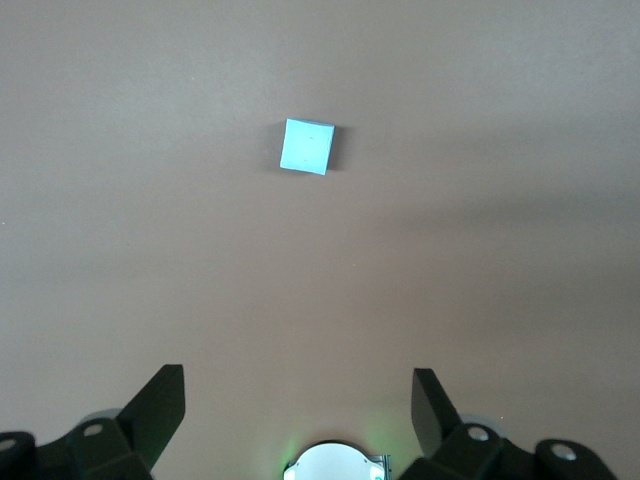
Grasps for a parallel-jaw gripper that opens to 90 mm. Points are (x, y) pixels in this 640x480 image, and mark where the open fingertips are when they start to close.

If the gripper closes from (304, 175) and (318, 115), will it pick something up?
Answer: Yes

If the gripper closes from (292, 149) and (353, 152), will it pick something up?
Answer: No

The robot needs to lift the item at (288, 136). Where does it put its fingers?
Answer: [[279, 140], [337, 150]]

